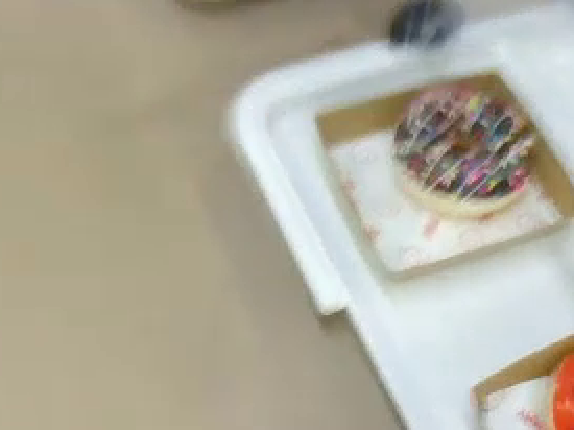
1. Along the viewing direction, how far away is the spot at x=140, y=301? Measure in mm. Roughly is fine. Don't use digits.
four hundred sixty-seven millimetres
2. What's the spatial distance between the spot at x=508, y=345 and the spot at x=140, y=301? Measure in mm. Roughly is fine. Don't use digits.
two hundred twenty-eight millimetres
3. Give me the depth of the spot at x=199, y=428. Measure in mm. Roughly is fine. Don't use digits.
four hundred twenty-two millimetres
